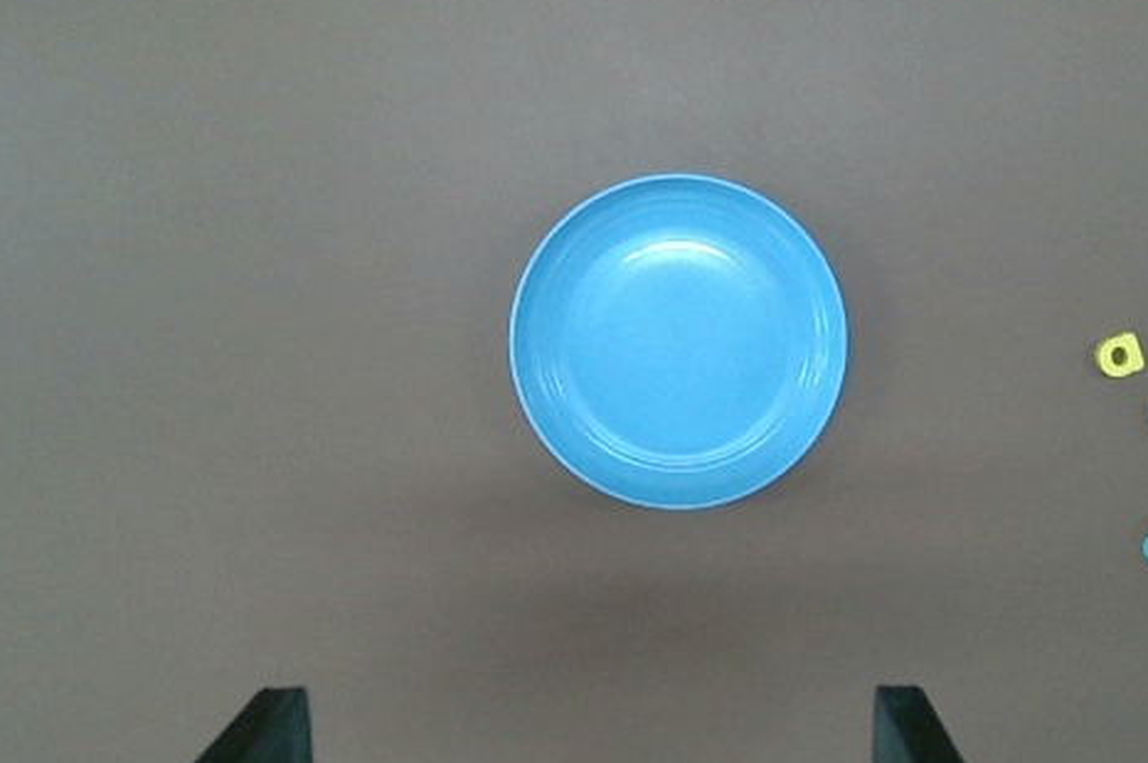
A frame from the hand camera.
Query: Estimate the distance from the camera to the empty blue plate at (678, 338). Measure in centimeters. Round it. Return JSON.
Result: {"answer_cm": 58}
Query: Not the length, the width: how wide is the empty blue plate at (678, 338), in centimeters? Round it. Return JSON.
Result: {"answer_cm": 20}
